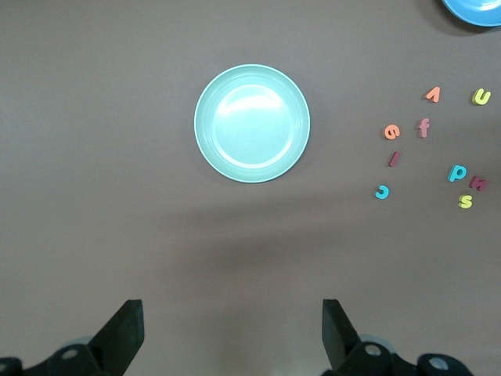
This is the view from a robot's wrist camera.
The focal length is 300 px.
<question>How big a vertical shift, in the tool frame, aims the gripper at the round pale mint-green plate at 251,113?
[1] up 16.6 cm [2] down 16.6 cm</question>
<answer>[1]</answer>
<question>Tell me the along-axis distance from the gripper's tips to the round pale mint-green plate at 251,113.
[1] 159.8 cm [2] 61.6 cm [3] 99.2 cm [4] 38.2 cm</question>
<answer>[4]</answer>
